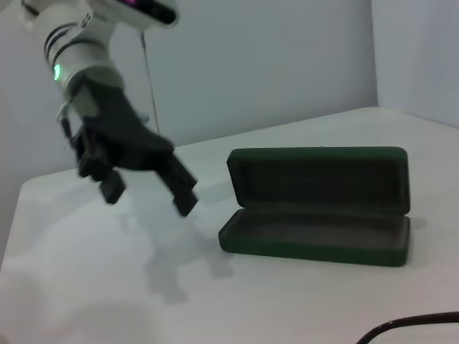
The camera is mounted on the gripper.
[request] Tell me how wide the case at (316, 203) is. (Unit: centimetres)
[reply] Around 10.4 cm across.
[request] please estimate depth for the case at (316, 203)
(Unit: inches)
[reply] The camera is 20.8 in from the case at (316, 203).
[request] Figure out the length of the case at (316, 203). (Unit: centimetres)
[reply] Probably 16.1 cm.
